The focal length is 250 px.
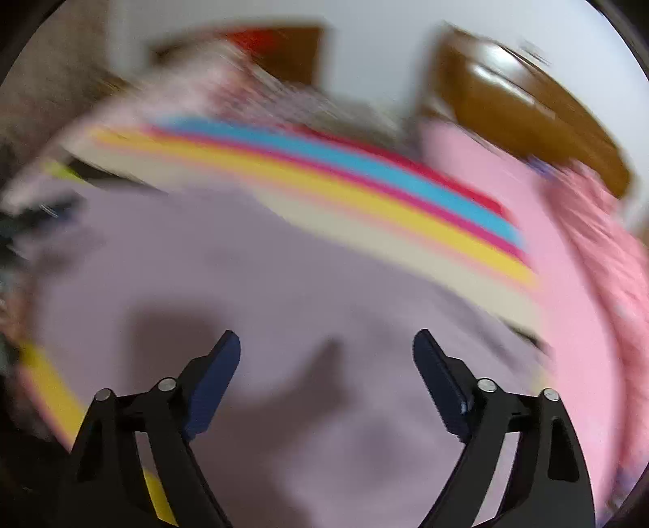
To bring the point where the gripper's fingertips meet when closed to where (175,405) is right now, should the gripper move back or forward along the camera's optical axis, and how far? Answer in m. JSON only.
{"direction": "back", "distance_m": 0.067}

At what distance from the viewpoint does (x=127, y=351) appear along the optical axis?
0.160 m

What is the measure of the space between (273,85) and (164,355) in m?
1.546

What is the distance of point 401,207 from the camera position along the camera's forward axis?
331mm

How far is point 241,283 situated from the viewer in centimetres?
21.6

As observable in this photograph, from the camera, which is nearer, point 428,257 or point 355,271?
point 355,271

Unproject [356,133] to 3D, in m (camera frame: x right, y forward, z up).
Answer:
(0.140, 1.032, 0.626)

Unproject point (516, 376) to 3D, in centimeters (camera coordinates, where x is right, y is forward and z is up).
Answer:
(19.8, 18.6, -11.1)

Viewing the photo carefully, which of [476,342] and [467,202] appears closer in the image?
[476,342]

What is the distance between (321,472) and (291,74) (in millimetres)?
1702

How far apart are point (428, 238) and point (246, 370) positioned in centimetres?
25.7

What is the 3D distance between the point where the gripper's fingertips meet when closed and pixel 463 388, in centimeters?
7.6

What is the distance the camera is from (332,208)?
1.001 ft

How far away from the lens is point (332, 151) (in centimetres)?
40.0

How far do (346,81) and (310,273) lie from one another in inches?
58.02

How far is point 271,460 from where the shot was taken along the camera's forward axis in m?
0.133

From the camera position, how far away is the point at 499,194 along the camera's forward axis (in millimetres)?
643

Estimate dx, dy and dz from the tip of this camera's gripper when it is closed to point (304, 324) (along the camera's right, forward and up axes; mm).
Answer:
(-19, 72, -8)

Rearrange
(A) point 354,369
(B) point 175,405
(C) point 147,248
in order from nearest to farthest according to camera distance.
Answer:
(B) point 175,405, (A) point 354,369, (C) point 147,248

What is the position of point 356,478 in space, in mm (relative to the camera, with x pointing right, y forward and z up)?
(22, 130, -146)

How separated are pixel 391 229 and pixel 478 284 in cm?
13.2

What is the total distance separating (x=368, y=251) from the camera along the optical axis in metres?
0.269

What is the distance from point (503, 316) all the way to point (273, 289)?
0.867 ft

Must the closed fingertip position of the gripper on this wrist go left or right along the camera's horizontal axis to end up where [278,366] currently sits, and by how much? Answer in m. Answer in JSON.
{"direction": "left", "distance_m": 0.037}

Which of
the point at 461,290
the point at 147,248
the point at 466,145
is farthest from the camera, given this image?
the point at 466,145

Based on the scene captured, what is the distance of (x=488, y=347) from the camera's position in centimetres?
20.0
